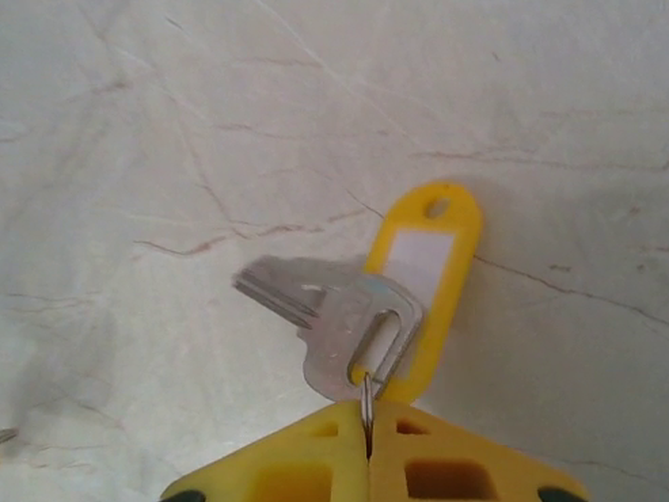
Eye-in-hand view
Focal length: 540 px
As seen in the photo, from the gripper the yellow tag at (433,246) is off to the right.
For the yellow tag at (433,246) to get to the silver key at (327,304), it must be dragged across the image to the left.
